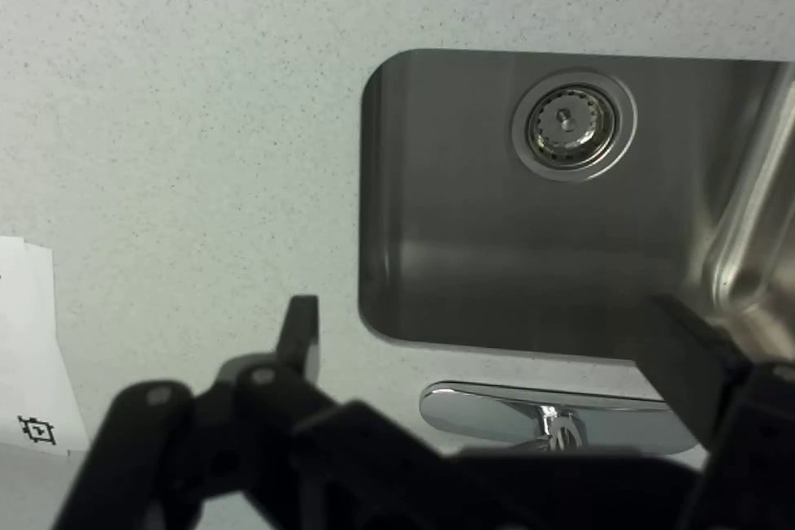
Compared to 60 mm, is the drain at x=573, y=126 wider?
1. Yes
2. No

1. Yes

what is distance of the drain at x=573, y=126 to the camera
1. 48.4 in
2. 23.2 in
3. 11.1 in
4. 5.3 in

2. 23.2 in

